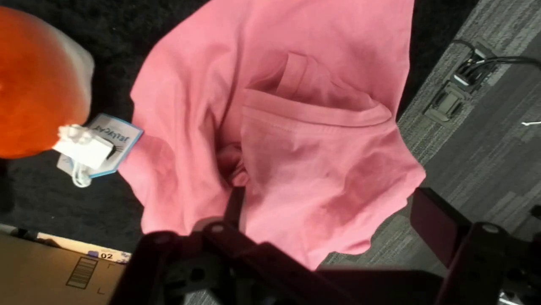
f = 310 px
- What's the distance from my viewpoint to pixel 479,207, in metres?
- Roughly 1.525 metres.
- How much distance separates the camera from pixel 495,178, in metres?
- Roughly 1.443 metres.
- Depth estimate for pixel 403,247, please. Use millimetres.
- Roughly 1545 millimetres.
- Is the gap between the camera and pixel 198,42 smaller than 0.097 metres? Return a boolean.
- False
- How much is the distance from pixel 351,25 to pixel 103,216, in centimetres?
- Roughly 24.8 centimetres.
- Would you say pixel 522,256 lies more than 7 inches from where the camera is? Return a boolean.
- False
